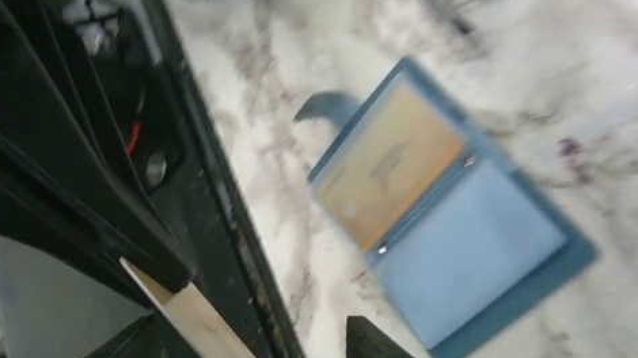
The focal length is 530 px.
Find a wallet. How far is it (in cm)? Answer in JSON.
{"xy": [466, 246], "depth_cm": 28.4}
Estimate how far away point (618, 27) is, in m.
0.242
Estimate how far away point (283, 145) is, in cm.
39.4
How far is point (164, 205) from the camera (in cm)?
50.4
